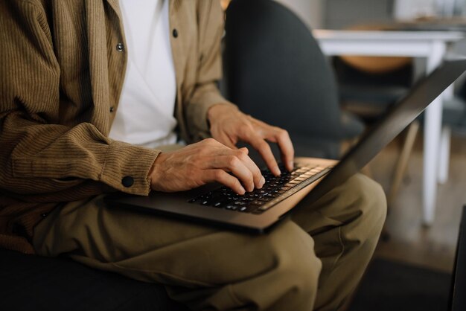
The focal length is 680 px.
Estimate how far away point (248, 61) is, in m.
1.90
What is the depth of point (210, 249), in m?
1.13
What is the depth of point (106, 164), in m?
1.20
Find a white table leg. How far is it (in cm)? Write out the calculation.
Location: (431, 141)
Edges: (426, 225), (437, 42)
Apparent span = sqrt((437 - 426)^2 + (225 - 42)^2) = 183 px
True span: about 61.1 cm
Distance from the camera = focal length * true span / apparent span = 680 * 61.1 / 183 = 227.0 cm
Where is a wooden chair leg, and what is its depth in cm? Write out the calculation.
Location: (403, 161)
Edges: (388, 204), (416, 120)
Apparent span = sqrt((416 - 388)^2 + (204 - 120)^2) = 89 px
True span: about 33.7 cm
Distance from the camera = focal length * true span / apparent span = 680 * 33.7 / 89 = 257.5 cm
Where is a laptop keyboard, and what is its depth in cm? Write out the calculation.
Location: (264, 193)
Edges: (190, 202), (328, 170)
Apparent span = sqrt((328 - 190)^2 + (202 - 170)^2) = 142 px
True span: about 25.3 cm
Distance from the camera = focal length * true span / apparent span = 680 * 25.3 / 142 = 121.2 cm
